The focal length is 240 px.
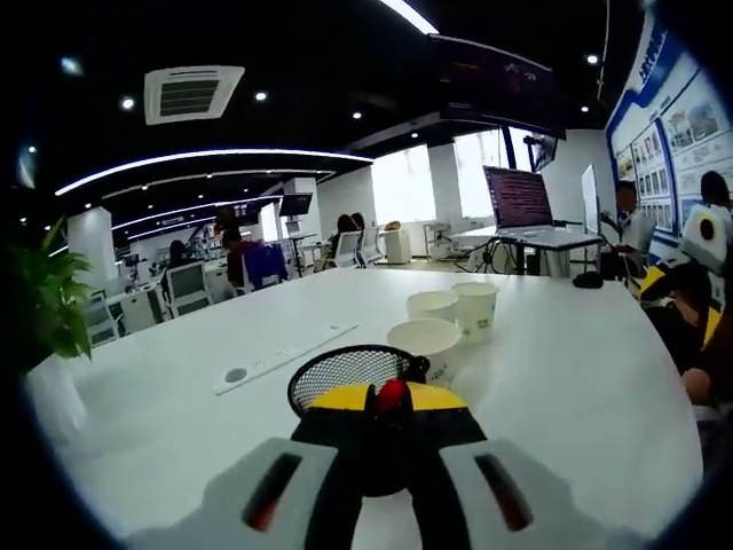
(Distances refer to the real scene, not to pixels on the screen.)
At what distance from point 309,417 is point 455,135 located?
5088mm

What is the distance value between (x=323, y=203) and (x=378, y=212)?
175.8 centimetres

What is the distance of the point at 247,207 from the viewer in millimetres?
2823

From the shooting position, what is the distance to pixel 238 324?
51.7 centimetres

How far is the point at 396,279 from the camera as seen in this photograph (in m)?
0.787

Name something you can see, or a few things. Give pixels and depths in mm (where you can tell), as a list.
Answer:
- cups (426, 340): 224 mm
- table (550, 391): 200 mm
- long white power strip (275, 358): 358 mm
- black mesh pen holder (344, 370)
- potted plant (47, 301)

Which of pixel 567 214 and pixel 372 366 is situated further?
pixel 567 214

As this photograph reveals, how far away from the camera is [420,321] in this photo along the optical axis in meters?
0.254

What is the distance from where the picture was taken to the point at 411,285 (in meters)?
0.684

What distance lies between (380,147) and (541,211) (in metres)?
4.835

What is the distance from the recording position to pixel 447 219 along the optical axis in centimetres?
455.7

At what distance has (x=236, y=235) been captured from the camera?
85.34 inches

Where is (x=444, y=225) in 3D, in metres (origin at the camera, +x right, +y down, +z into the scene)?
(1.217, -1.043, 4.553)

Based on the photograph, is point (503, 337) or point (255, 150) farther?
point (255, 150)

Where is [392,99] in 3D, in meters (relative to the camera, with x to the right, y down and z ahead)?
(0.139, -2.684, 2.888)

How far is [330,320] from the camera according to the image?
50.3cm

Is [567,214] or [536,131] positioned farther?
[567,214]

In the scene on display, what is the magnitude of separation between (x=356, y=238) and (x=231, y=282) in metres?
1.616
